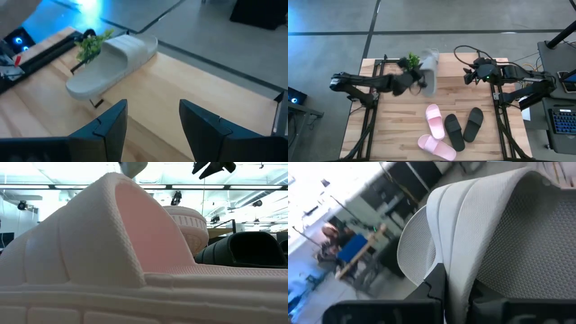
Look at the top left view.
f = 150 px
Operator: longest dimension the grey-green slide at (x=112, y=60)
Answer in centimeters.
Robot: About 24.5 centimeters
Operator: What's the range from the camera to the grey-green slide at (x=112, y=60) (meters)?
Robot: About 0.361 meters
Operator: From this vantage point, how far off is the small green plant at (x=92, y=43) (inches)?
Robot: About 18.6 inches
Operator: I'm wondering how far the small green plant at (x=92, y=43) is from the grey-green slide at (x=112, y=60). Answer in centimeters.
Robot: About 15.9 centimeters
